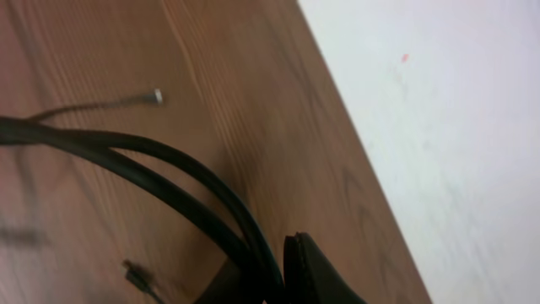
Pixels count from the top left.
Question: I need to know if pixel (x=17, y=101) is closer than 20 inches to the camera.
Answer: yes

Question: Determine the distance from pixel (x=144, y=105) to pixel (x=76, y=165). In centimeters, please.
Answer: 11.7 centimeters

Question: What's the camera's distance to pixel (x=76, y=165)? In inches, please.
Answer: 12.6 inches

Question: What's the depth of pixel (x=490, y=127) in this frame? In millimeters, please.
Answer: 465 millimeters

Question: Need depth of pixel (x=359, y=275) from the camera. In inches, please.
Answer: 20.9 inches

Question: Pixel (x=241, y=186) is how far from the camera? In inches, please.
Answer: 17.3 inches

